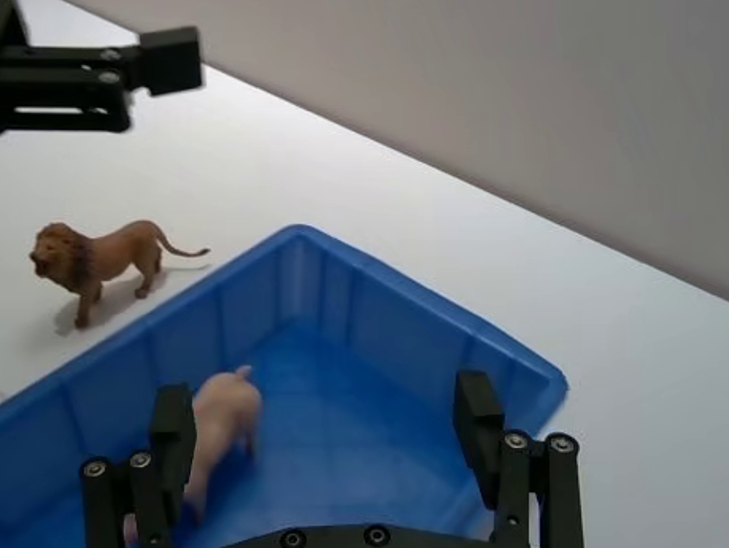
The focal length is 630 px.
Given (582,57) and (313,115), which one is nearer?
(582,57)

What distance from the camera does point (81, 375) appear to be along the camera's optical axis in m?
0.280

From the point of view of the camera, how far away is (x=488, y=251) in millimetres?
490

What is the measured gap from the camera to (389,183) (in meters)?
0.547

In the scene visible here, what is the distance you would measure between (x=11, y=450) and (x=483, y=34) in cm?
43.1

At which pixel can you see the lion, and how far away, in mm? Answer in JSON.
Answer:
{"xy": [97, 262], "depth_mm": 370}

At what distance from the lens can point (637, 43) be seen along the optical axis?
43.1cm

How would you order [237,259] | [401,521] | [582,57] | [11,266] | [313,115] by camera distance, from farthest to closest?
[313,115], [582,57], [11,266], [237,259], [401,521]

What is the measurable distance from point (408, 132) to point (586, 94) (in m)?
0.167

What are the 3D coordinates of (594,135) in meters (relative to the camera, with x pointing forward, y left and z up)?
(0.481, -0.172, 0.104)

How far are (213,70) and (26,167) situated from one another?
0.251 meters

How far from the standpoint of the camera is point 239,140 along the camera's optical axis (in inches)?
22.78

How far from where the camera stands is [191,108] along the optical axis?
614 millimetres

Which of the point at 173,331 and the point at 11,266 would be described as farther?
the point at 11,266

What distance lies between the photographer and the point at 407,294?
1.107 ft

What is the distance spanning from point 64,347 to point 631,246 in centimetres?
42.1

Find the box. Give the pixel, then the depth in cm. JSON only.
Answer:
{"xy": [391, 331], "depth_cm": 35.9}

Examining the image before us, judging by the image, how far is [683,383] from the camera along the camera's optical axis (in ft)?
1.338

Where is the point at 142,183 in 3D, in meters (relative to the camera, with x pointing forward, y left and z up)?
(0.517, 0.190, 0.077)
